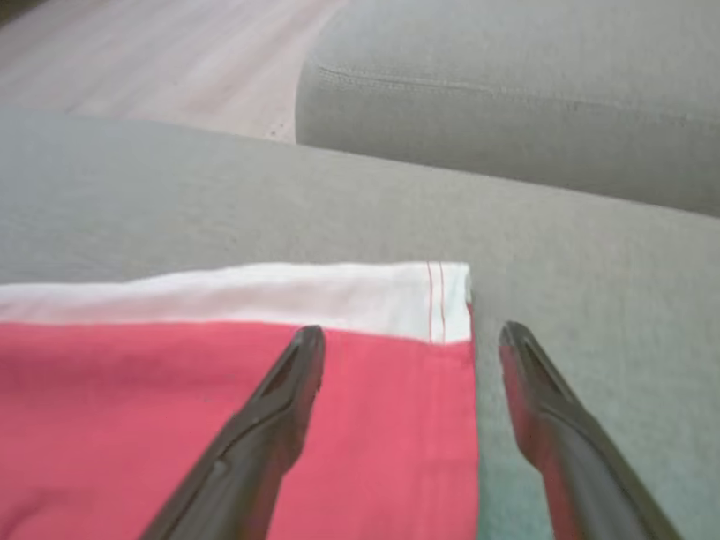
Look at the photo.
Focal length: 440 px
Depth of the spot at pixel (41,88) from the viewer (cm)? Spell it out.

One hundred thirty-five centimetres

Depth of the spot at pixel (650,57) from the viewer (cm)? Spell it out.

Thirty-three centimetres

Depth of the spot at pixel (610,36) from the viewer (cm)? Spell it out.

Thirty-five centimetres

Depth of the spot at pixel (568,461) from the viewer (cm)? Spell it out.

Seven centimetres

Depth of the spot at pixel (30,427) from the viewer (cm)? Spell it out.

Seventeen centimetres

